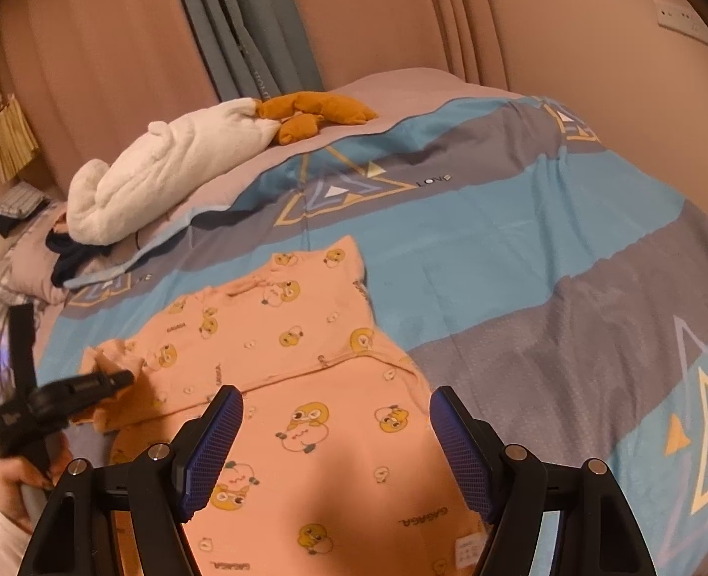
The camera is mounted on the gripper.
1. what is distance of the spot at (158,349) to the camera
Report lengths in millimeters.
340 millimeters
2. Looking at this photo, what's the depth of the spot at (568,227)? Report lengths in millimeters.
305 millimeters
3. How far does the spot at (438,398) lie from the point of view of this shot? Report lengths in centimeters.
10.8 centimeters
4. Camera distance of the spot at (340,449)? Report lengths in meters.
0.209 meters
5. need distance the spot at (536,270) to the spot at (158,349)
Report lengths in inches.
18.1 inches
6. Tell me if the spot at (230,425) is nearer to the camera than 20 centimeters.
yes
